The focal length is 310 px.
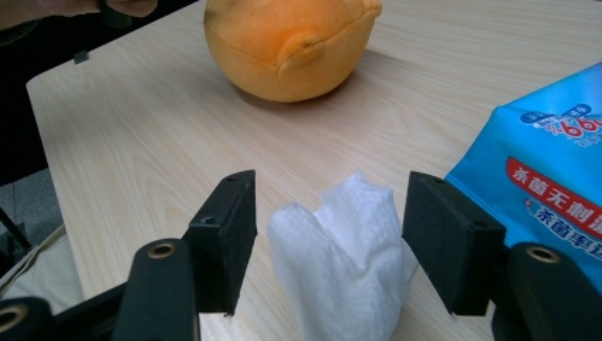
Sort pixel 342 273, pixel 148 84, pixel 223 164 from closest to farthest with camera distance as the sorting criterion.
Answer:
pixel 342 273, pixel 223 164, pixel 148 84

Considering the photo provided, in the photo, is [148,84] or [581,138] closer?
[581,138]

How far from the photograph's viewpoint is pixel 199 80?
355 mm

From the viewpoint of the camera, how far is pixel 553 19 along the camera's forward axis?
0.955ft

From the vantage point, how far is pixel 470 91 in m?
0.24

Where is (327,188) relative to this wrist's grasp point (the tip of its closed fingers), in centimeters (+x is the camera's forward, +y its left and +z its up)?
(9.5, -0.9, -0.5)

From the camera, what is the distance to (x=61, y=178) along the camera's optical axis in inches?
10.96

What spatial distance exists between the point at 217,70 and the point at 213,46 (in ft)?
0.38

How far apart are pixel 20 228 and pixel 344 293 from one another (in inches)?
64.50

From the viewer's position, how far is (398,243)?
12.8 centimetres

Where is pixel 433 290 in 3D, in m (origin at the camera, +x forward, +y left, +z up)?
(0.150, -0.065, -0.059)

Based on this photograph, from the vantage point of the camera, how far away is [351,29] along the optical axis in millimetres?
224

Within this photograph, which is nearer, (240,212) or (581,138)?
(240,212)

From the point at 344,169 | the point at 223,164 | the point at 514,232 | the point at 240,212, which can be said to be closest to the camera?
the point at 240,212

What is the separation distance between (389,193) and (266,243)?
3.33 inches

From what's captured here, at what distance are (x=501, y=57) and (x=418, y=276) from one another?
0.22 meters

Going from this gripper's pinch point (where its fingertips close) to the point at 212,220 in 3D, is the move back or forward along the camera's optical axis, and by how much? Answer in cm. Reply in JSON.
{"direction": "back", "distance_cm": 4.0}

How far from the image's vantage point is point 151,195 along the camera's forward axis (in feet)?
0.78

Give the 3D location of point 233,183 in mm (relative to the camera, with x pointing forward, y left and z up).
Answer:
(92, 20, -4)

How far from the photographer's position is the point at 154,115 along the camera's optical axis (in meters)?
0.32

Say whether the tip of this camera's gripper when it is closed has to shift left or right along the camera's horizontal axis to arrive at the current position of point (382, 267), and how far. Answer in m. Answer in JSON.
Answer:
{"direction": "right", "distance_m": 0.022}

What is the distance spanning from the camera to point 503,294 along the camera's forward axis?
6.5cm

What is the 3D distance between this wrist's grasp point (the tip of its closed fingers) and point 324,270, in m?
0.03

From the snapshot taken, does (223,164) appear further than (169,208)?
Yes

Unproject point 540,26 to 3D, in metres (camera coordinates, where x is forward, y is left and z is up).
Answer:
(0.288, -0.225, 0.135)

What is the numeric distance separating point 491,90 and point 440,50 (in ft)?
0.25

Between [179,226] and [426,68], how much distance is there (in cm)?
24.6
